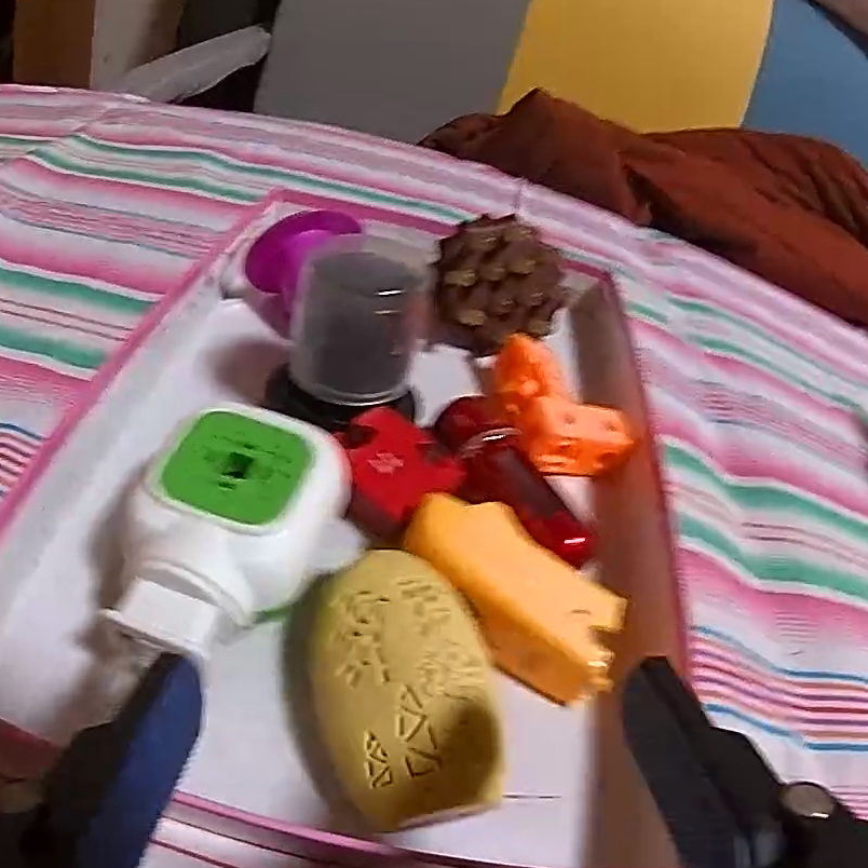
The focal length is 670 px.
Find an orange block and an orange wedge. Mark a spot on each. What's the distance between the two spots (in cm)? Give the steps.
Orange block: pixel (555, 417), depth ≈ 23.9 cm
Orange wedge: pixel (512, 578), depth ≈ 17.8 cm
Offset across the image ≈ 5.6 cm
Depth offset = 23.9 - 17.8 = 6.1 cm
Distance = √(offset across the image² + depth offset²) = √(5.6² + 6.1²) = 8.3 cm
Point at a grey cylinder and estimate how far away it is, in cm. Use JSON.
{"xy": [356, 321], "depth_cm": 20.5}
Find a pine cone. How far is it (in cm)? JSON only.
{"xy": [503, 282], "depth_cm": 28.0}
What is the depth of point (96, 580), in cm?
17.8
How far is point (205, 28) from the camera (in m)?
0.92
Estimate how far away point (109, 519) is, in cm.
19.4
